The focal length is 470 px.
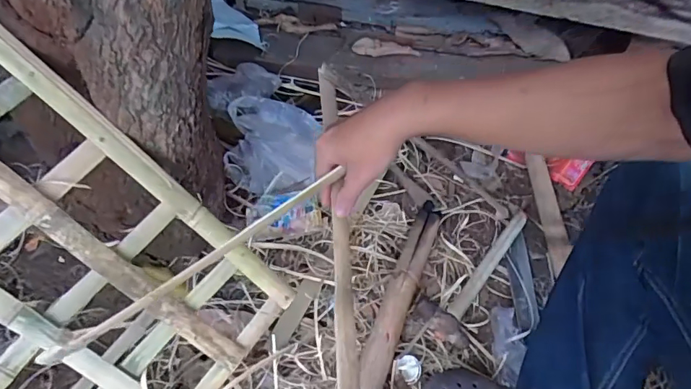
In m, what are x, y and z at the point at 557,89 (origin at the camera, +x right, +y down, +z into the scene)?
(0.165, -0.082, 0.354)

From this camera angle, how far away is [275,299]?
2.139ft

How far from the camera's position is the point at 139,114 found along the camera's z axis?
0.57 m

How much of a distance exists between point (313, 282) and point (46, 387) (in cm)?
39.9

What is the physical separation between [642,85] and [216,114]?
0.85m

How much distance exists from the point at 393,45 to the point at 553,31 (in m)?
0.34

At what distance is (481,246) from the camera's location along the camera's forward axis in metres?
0.86

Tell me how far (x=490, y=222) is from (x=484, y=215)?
0.02 m

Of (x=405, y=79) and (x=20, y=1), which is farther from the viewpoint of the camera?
(x=405, y=79)

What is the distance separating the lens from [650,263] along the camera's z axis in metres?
0.47

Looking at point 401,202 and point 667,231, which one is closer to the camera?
point 667,231

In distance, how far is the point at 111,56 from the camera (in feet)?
1.69

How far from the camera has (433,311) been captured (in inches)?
29.08

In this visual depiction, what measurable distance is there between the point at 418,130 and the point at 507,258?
514mm

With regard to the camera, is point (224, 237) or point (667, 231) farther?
point (224, 237)

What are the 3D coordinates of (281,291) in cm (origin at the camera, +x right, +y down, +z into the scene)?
(-8.7, 13.4, 65.2)

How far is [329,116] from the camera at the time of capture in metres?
0.59

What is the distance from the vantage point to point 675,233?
18.21 inches

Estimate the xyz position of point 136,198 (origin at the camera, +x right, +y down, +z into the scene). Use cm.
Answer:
(-29.6, 0.5, 68.4)

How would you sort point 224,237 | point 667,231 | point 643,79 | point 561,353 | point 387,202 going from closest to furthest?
point 643,79
point 667,231
point 561,353
point 224,237
point 387,202

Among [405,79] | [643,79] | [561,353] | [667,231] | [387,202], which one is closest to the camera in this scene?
[643,79]

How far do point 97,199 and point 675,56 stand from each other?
696mm

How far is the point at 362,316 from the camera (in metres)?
0.75
